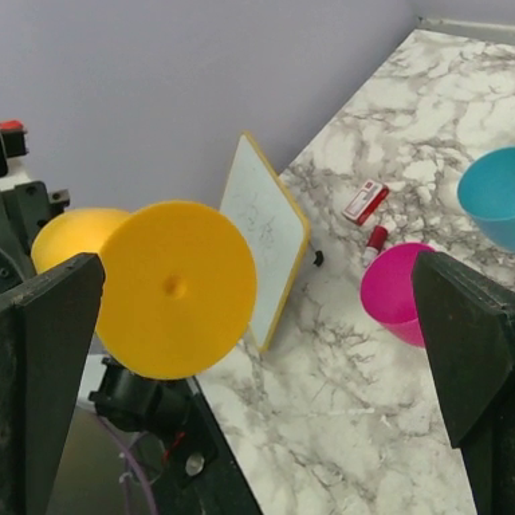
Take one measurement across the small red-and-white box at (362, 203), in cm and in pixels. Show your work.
True size: about 6.8 cm
Opposite edges: (350, 219), (379, 184)
Size in the image = sqrt((379 - 350)^2 + (219 - 184)^2) = 45 px
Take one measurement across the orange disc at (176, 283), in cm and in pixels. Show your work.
True size: about 7.4 cm
Opposite edges: (173, 379), (180, 201)
Size in the image = sqrt((180 - 173)^2 + (379 - 201)^2) = 178 px
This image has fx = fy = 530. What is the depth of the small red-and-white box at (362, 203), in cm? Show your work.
Distance from the camera = focal length * true size / size in the image = 530 * 6.8 / 45 = 80.1 cm
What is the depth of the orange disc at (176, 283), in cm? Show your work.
Distance from the camera = focal length * true size / size in the image = 530 * 7.4 / 178 = 22.0 cm
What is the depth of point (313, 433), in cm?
61.8
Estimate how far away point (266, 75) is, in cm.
94.4
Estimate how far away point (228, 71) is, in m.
0.909
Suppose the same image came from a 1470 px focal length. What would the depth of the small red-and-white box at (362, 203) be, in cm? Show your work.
Distance from the camera = focal length * true size / size in the image = 1470 * 6.8 / 45 = 222.1 cm
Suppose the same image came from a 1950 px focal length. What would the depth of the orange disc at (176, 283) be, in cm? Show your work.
Distance from the camera = focal length * true size / size in the image = 1950 * 7.4 / 178 = 81.1 cm
